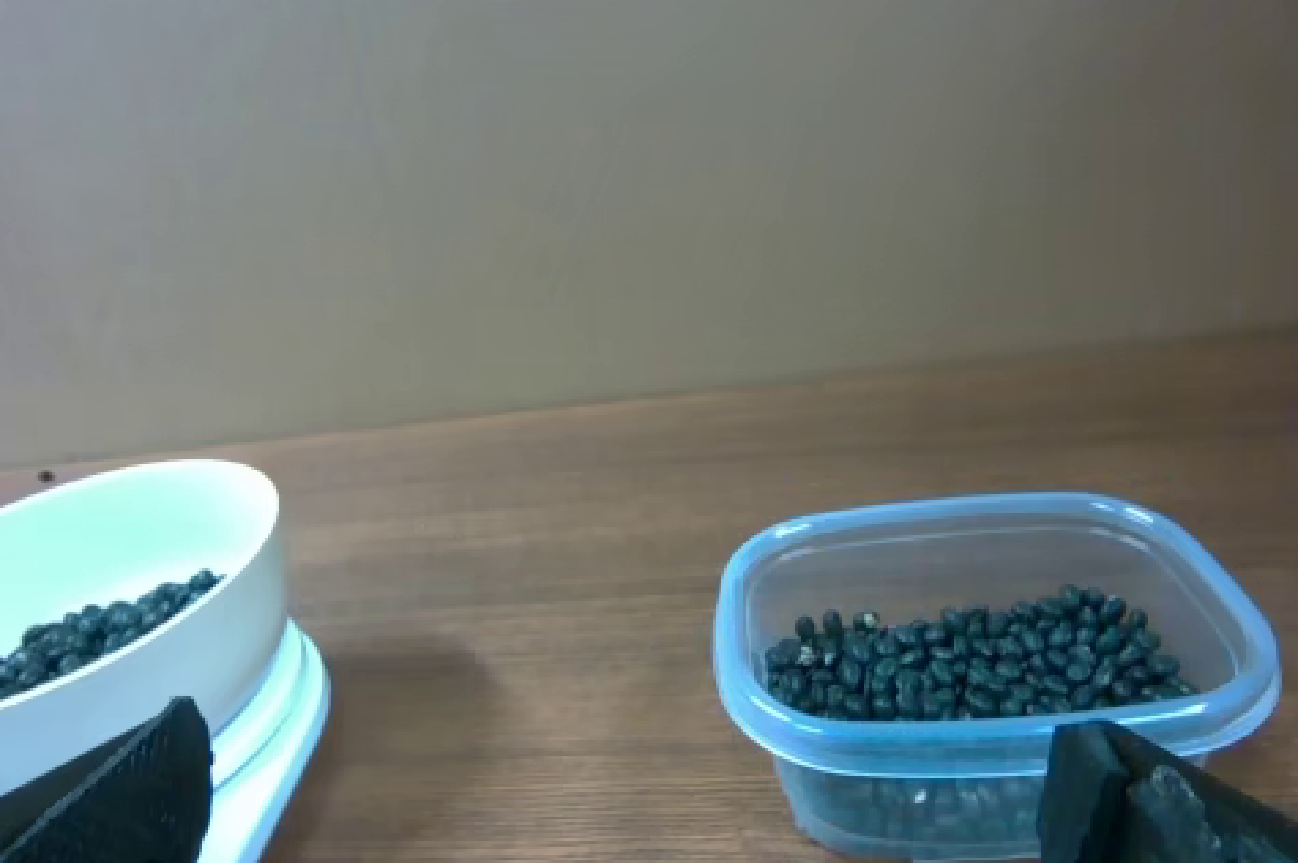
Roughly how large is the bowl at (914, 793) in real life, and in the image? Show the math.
True size ≈ 15.6 cm
Edge pixels: (723, 704), (1277, 648)
Apparent size = √((1277 - 723)² + (704 - 648)²) = 557 px
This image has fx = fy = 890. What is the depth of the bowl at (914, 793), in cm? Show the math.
Depth = focal length · true size / apparent size = 890 · 15.6 / 557 = 24.9 cm
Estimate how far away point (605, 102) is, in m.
0.55
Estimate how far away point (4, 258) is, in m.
0.62
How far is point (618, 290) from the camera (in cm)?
60.5
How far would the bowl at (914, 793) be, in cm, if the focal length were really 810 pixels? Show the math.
Depth = focal length · true size / apparent size = 810 · 15.6 / 557 = 22.7 cm
